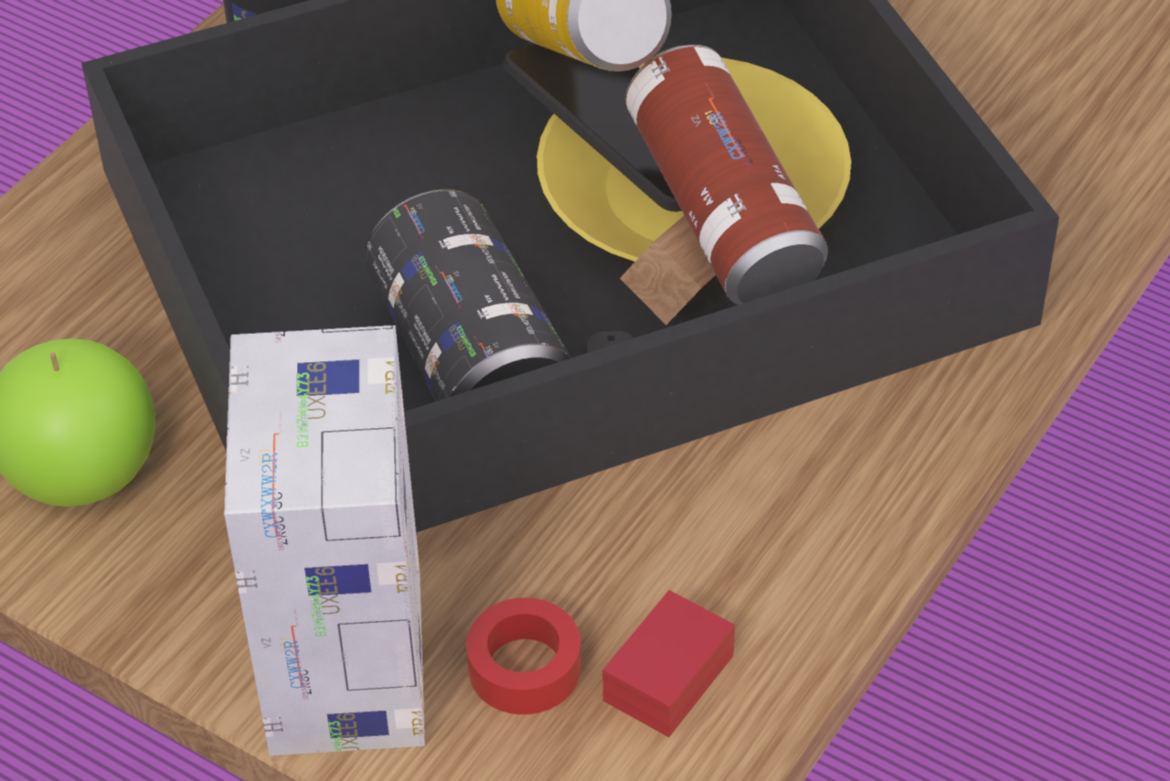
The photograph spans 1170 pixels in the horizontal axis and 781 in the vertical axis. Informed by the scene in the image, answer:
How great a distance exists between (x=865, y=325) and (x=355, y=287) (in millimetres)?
263

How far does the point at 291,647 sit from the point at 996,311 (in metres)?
0.408

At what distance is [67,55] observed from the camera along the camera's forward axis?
283.9cm

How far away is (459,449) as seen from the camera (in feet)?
3.797

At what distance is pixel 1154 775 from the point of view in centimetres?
218.2

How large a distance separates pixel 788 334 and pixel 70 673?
14.46 inches

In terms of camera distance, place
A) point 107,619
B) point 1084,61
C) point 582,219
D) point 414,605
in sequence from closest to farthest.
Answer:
1. point 414,605
2. point 107,619
3. point 582,219
4. point 1084,61

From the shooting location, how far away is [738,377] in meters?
1.203

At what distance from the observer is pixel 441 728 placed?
1113 millimetres

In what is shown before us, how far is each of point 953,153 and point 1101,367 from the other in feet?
4.142

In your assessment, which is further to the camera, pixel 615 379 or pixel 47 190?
pixel 47 190

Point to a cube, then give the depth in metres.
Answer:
(670, 272), 1.225 metres

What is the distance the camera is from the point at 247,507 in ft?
3.223

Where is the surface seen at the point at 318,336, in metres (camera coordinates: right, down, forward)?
(-0.109, -0.022, 1.043)

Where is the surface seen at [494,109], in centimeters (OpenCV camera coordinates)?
(-4.9, -15.3, 138.1)

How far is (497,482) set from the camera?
1.185m

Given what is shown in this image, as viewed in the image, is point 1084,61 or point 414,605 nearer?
point 414,605

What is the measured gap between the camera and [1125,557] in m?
2.342
